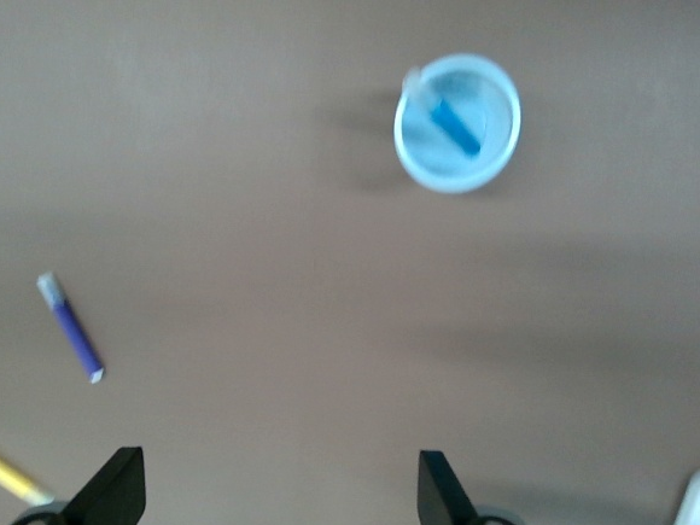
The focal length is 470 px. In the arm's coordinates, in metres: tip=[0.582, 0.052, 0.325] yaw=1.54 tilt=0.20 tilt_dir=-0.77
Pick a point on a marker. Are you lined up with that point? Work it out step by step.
Marker: at (455, 126)
Going straight down, the gripper lands at: (346, 264)
Gap right in the image ≈ 0.091 m
Gap up in the image ≈ 0.129 m
Image right, in the arm's axes = (cos(yaw), sin(yaw)) = (cos(1.54), sin(1.54)) = (0.031, 1.000)
Image up, in the arm's axes = (-sin(yaw), cos(yaw)) = (-1.000, 0.031)
Move = gap right * image right + gap up * image up = 0.091 * (0.031, 1.000) + 0.129 * (-1.000, 0.031) = (-0.126, 0.095) m
Target = tip + move = (0.582, 0.052) + (-0.126, 0.095) = (0.456, 0.147) m
Distance to move = sqrt((-0.126)^2 + 0.095^2) = 0.158 m
Lined up (within 0.02 m)? 0.158 >= 0.02, so no
